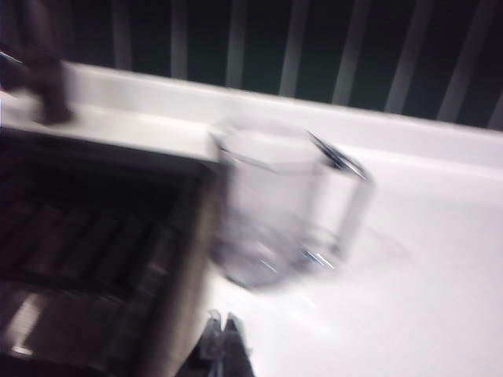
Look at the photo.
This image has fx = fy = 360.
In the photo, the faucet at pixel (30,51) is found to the left of the gripper.
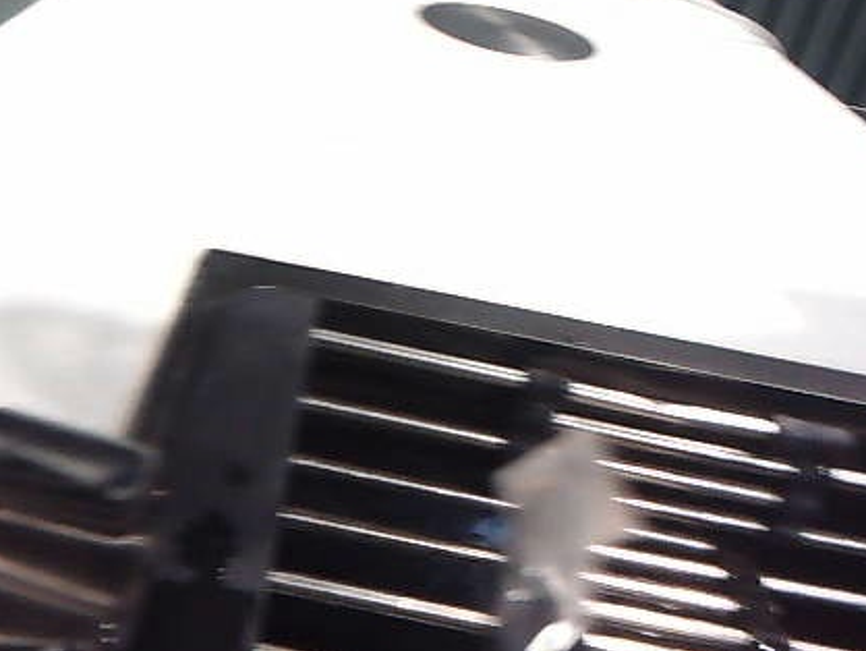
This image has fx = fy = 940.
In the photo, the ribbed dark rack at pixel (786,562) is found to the right of the gripper.
